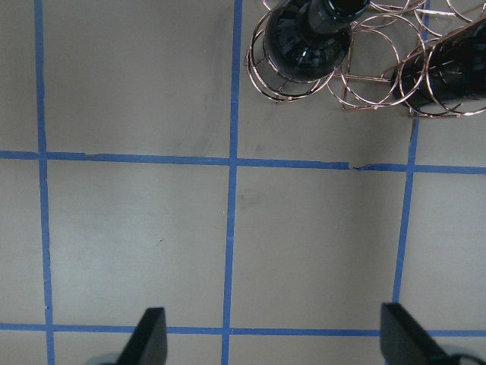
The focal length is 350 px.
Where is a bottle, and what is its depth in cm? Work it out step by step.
Position in the image: (307, 32)
Opposite edges: (263, 41), (350, 41)
Apparent span = 350 - 263 = 87 px
Real span: about 7.0 cm
Depth = focal length * real span / apparent span = 350 * 7.0 / 87 = 28.2 cm
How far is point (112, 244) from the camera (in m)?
0.472
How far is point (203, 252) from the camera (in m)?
0.479
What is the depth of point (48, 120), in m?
0.445
